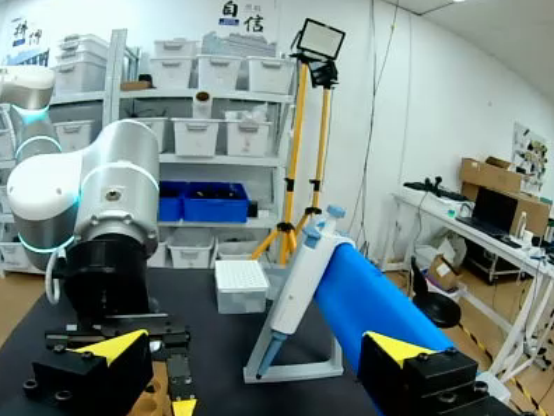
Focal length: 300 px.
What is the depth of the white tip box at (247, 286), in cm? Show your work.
Real span ≈ 10.8 cm
Endpoints: (216, 286), (269, 286)
Span in the image = 269 - 216 = 53 px
Distance = focal length · real span / span in the image = 300 · 10.8 / 53 = 61.1 cm
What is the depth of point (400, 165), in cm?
257.9
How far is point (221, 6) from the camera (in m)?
1.88
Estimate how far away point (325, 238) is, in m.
0.27
